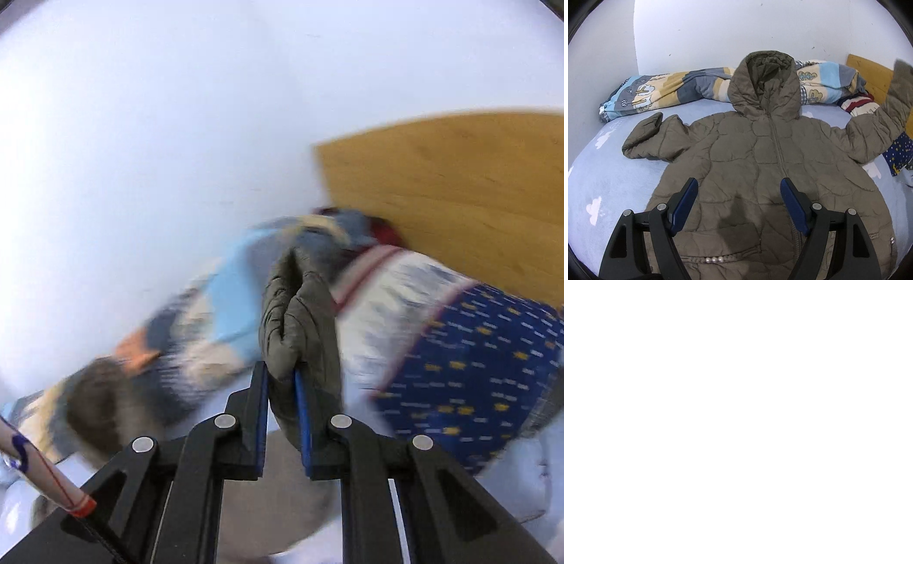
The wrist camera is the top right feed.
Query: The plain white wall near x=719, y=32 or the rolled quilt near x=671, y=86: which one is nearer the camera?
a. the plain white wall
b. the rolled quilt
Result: b
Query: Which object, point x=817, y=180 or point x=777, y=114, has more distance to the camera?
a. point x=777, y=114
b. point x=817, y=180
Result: a
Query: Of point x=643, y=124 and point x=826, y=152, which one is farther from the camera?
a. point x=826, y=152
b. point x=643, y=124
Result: b
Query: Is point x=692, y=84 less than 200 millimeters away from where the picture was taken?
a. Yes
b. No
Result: b
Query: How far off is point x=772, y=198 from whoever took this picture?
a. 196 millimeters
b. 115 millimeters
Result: a
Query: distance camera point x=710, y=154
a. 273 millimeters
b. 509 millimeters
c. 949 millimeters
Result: a
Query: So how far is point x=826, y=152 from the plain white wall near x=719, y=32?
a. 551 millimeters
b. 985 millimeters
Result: b
